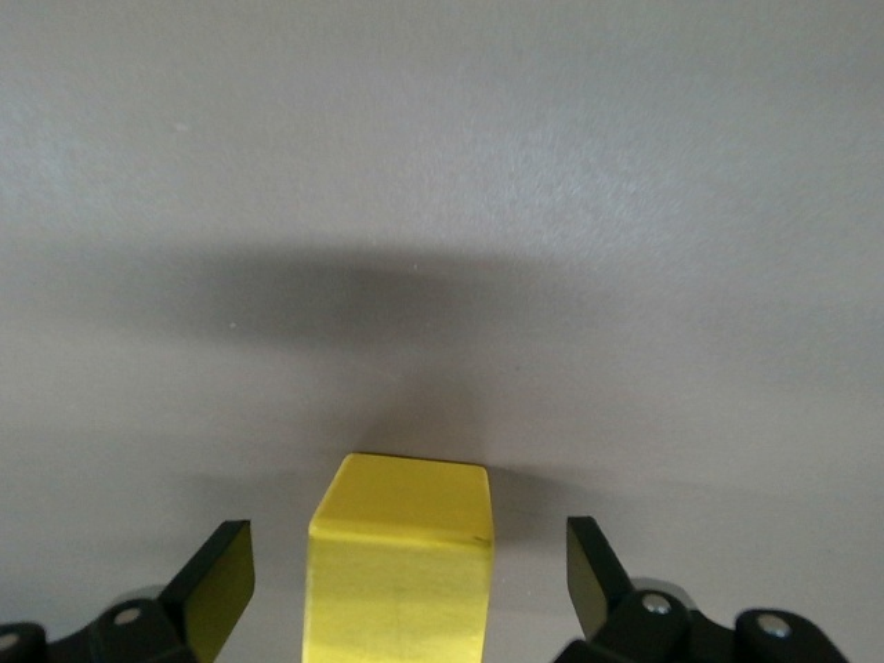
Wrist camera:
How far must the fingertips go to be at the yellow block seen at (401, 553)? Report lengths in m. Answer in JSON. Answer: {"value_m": 0.027}
